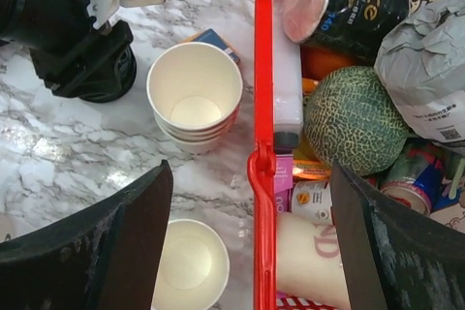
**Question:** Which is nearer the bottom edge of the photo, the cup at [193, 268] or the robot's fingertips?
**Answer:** the cup at [193, 268]

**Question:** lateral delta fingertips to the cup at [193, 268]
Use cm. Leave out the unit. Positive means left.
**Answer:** +7.1

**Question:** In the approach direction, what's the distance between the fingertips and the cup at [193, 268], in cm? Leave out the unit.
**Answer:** 6.0

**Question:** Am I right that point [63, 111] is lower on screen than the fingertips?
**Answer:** no

